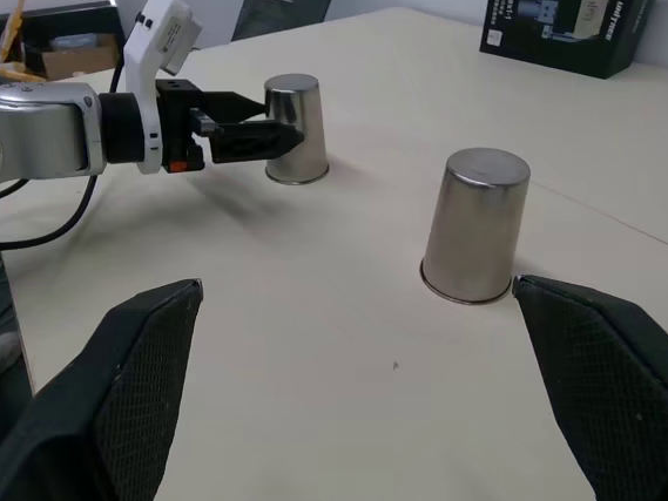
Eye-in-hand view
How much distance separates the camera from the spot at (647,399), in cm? 6.6 cm
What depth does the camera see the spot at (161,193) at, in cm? 38.3 cm
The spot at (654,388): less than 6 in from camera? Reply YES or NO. YES
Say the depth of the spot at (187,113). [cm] 32.8 cm
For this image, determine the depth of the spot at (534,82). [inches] 23.3 in
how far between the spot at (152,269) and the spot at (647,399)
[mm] 294 mm
